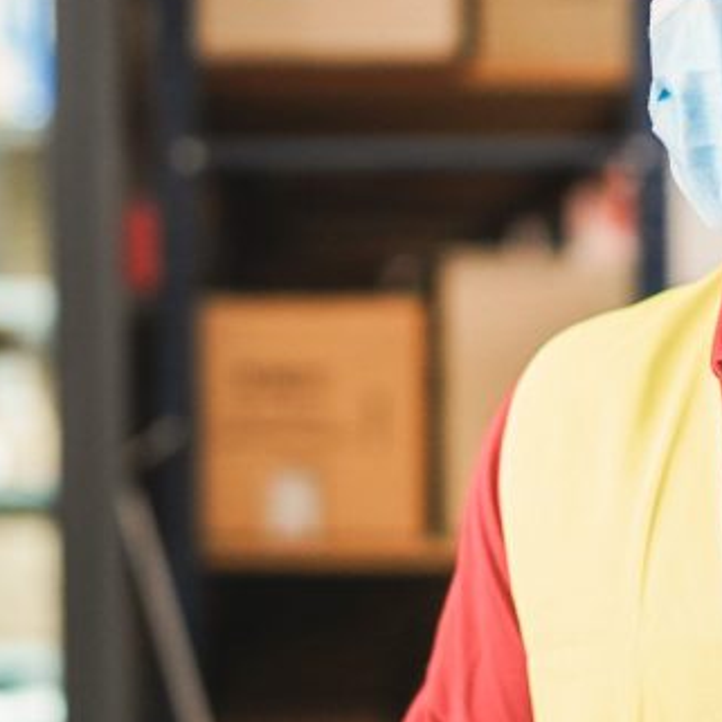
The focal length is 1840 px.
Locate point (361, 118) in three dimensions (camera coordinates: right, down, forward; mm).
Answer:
(0, -562, 4250)

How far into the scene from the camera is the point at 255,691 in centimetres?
426

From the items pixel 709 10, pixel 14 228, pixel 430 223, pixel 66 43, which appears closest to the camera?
pixel 709 10

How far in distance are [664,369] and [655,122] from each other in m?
0.17

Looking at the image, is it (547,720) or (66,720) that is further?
(66,720)

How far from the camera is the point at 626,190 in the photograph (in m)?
4.76

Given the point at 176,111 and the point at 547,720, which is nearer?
the point at 547,720

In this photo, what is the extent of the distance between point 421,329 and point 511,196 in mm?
1270

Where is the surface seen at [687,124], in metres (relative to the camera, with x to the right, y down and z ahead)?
(0.22, -0.16, 1.24)

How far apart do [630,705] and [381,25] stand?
2.51 metres

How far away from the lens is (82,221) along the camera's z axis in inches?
114

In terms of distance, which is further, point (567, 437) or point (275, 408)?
point (275, 408)

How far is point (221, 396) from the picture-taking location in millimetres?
3628

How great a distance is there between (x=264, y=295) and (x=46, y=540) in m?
1.28

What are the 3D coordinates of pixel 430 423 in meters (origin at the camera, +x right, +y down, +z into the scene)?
(0.14, 0.13, 3.68)

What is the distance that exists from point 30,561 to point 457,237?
1.79 m

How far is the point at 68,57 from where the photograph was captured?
2.89 meters

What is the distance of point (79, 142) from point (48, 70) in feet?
1.18

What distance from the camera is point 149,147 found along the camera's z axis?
368 cm

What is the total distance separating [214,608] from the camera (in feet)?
13.8

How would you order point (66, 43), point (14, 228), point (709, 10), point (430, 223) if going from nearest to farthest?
point (709, 10) → point (66, 43) → point (14, 228) → point (430, 223)

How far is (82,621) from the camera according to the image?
2.93m

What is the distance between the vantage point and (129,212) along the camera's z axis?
310cm
